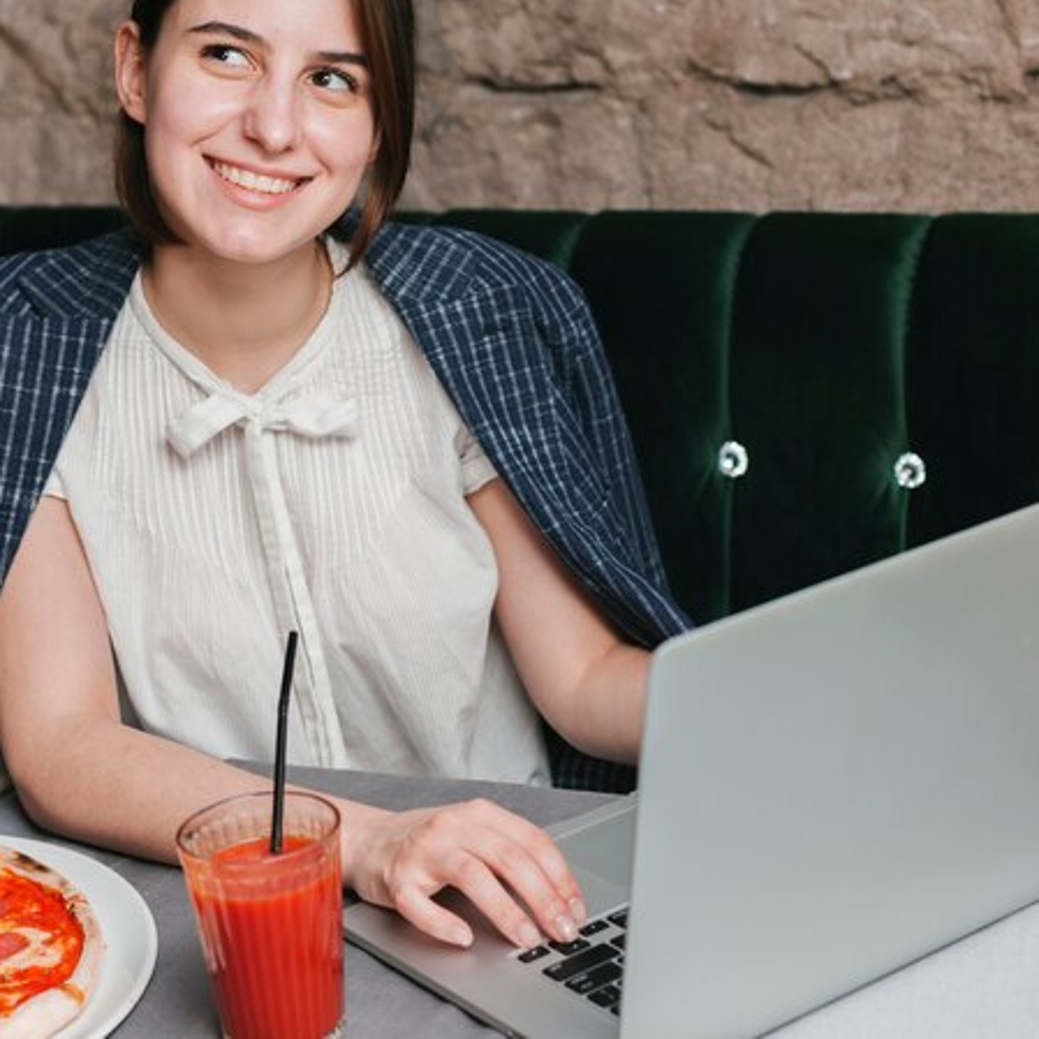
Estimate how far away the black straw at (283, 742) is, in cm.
86.9
